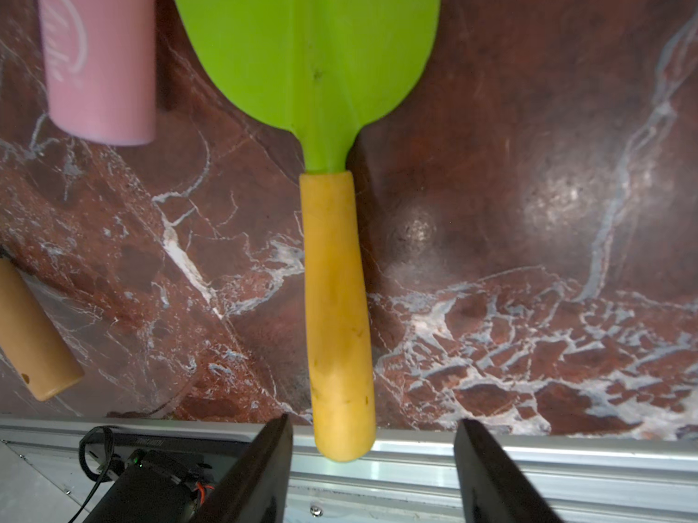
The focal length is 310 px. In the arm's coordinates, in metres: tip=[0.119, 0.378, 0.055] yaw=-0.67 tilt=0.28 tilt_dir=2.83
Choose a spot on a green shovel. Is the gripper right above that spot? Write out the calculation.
Green shovel: pixel (312, 48)
Going straight down, the gripper lands at: (402, 321)
Error right in the image ~ -0.030 m
Error up in the image ~ 0.092 m
Image right, in the arm's axes = (cos(yaw), sin(yaw)) = (cos(-0.67), sin(-0.67)) = (0.784, -0.621)
Image up, in the arm's axes = (-sin(yaw), cos(yaw)) = (0.621, 0.784)
Move = error right * image right + error up * image up = -0.030 * (0.784, -0.621) + 0.092 * (0.621, 0.784) = (0.034, 0.091) m
Goal = tip + move = (0.119, 0.378) + (0.034, 0.091) = (0.153, 0.469) m
Distance to move = sqrt(0.034**2 + 0.091**2) = 0.097 m
Lined up (within 0.02 m)? 0.097 >= 0.02, so no
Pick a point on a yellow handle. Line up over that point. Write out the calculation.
Yellow handle: pixel (337, 318)
Going straight down, the gripper lands at: (402, 321)
Error right in the image ~ -0.018 m
Error up in the image ~ 0.020 m
Image right, in the arm's axes = (cos(yaw), sin(yaw)) = (cos(-0.67), sin(-0.67)) = (0.784, -0.621)
Image up, in the arm's axes = (-sin(yaw), cos(yaw)) = (0.621, 0.784)
Move = error right * image right + error up * image up = -0.018 * (0.784, -0.621) + 0.020 * (0.621, 0.784) = (-0.002, 0.027) m
Goal = tip + move = (0.119, 0.378) + (-0.002, 0.027) = (0.117, 0.405) m
Distance to move = sqrt((-0.002)**2 + 0.027**2) = 0.027 m
Lined up already (within 0.02 m)? 0.027 >= 0.02, so no
